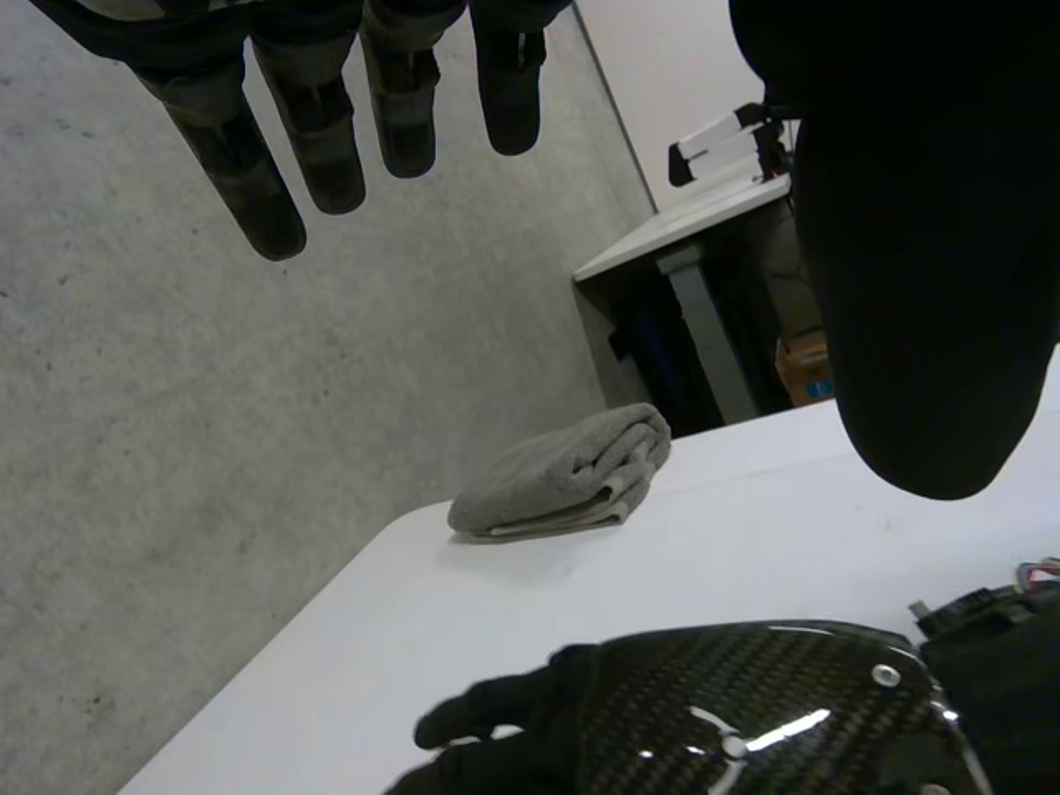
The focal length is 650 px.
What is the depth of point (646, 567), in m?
0.529
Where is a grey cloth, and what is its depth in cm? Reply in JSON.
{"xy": [583, 476], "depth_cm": 61.6}
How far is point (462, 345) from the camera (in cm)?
124.8
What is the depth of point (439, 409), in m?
1.133
